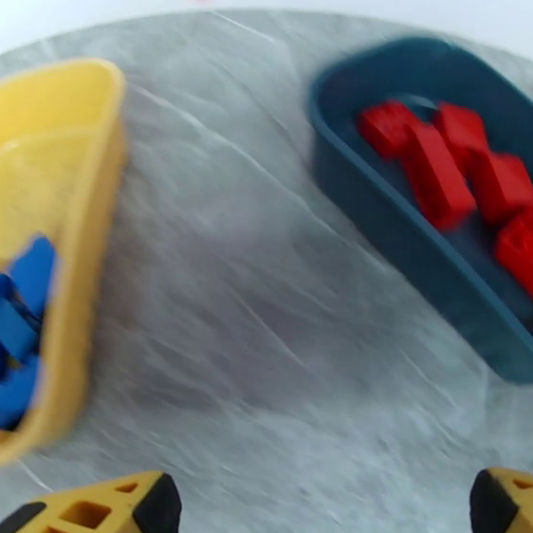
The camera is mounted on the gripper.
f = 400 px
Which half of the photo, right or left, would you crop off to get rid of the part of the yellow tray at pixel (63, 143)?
Left
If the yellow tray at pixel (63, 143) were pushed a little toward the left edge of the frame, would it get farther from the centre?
Yes
